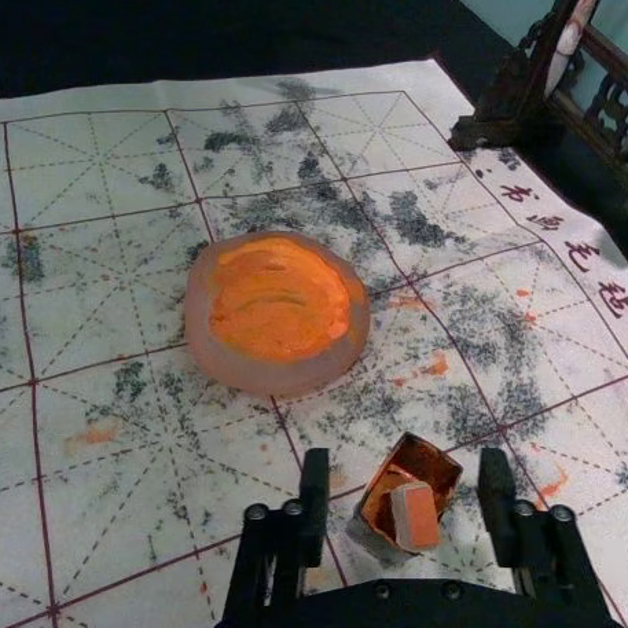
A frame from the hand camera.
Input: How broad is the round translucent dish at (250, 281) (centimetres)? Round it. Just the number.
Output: 9
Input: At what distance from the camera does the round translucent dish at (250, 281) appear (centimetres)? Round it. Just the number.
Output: 28
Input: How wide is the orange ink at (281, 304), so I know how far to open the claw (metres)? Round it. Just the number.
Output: 0.08
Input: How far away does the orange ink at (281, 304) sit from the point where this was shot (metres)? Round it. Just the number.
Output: 0.28
